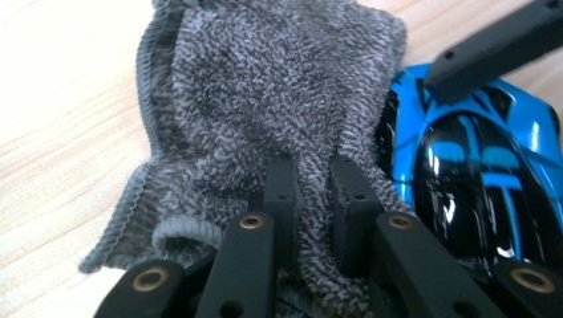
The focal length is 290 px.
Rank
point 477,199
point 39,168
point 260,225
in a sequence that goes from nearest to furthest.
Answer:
1. point 260,225
2. point 477,199
3. point 39,168

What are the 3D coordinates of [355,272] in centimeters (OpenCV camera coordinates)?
(2.0, 3.2, 8.0)

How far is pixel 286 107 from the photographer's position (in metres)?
0.10

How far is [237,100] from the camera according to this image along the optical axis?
0.10 meters

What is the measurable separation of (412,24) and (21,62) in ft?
0.67

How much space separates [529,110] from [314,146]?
0.09 m

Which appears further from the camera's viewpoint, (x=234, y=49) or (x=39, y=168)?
(x=39, y=168)

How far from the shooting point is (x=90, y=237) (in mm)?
115

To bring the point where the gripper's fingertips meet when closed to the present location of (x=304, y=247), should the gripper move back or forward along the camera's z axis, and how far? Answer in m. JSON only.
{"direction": "back", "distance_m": 0.027}

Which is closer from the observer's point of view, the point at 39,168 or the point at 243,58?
the point at 243,58

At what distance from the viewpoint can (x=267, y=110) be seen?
0.10m

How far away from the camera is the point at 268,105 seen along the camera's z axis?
10.1cm

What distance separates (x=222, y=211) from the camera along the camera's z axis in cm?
9.1

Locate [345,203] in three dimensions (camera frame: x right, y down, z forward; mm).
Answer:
(17, 12, 76)

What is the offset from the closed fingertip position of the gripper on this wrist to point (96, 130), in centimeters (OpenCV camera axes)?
(-9.5, -2.1, 1.8)

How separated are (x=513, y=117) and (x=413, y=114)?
0.127 feet

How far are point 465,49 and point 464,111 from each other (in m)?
0.02

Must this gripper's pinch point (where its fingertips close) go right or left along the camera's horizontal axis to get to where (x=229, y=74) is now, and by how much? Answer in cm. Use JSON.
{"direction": "left", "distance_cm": 2.8}

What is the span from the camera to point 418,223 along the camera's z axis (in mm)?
69

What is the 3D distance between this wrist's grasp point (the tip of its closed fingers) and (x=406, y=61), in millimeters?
86

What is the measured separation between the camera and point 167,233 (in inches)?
3.31

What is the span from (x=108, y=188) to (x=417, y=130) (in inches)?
5.03

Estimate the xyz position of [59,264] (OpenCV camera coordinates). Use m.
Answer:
(-0.087, 0.041, 0.112)

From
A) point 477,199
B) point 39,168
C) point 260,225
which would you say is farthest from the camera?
point 39,168

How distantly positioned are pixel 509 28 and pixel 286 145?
0.257 ft

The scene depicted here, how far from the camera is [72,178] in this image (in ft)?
0.41

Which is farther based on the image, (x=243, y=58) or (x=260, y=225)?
(x=243, y=58)
